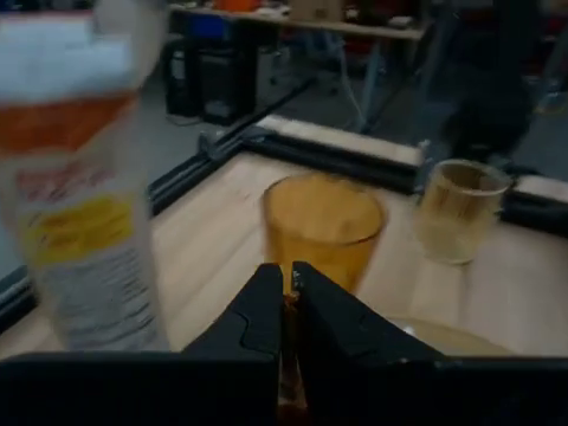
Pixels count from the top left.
the surface at column 469, row 89 vs the surface at column 372, row 247, which is further away
Options: the surface at column 372, row 247 | the surface at column 469, row 89
the surface at column 469, row 89

please estimate depth for the surface at column 268, row 339
Options: 6.4 cm | 4.4 cm | 9.3 cm
6.4 cm

distance camera the surface at column 255, row 225
Options: 84.6 cm | 51.8 cm
51.8 cm

Depth to the surface at column 72, row 168, please.
Options: 56.9 cm | 28.2 cm | 13.9 cm | 6.9 cm
13.9 cm

Which is the more distant of the surface at column 329, row 86 and the surface at column 374, row 118?
Options: the surface at column 374, row 118 | the surface at column 329, row 86
the surface at column 329, row 86

